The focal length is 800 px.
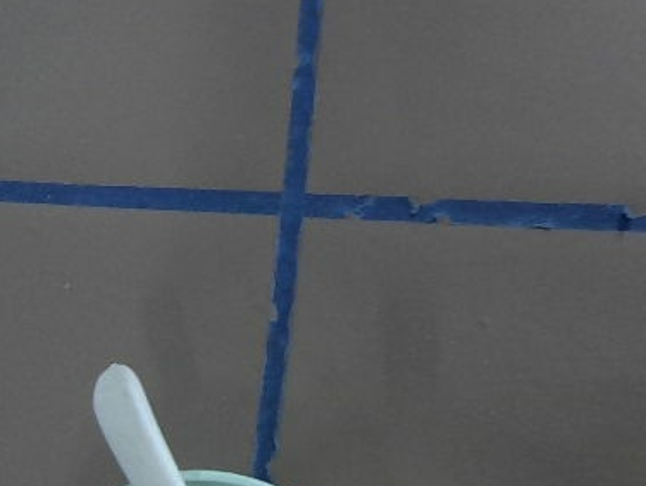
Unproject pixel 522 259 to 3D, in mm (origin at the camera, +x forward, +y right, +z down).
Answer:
(292, 74, 6)

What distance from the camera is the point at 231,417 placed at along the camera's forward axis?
1.031 ft

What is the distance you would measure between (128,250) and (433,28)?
0.156m

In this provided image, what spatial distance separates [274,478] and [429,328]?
0.274 ft

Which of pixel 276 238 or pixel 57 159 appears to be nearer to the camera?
pixel 276 238

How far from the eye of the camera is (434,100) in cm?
31.3

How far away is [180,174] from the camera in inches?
13.42

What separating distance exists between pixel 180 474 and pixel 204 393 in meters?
0.064

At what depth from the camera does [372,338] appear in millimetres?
303

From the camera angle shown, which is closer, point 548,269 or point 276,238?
point 548,269

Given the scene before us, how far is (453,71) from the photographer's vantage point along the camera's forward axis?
0.314 meters

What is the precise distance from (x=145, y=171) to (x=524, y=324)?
171 mm

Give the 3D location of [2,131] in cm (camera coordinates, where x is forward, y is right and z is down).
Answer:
(37.3, -14.6, -5.0)

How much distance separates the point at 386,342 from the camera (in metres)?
0.302

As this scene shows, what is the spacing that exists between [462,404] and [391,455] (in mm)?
33

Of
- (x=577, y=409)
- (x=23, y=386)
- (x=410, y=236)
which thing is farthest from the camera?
(x=23, y=386)

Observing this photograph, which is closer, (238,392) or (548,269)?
(548,269)

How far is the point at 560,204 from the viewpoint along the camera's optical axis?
29.2 cm

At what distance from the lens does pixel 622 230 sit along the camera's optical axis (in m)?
0.283

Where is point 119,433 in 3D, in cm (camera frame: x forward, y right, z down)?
(25.9, -6.6, 6.2)

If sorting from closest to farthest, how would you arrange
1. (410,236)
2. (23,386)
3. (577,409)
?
(577,409) < (410,236) < (23,386)

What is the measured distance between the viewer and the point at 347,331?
30.7 cm

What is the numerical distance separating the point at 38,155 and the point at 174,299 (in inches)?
3.78
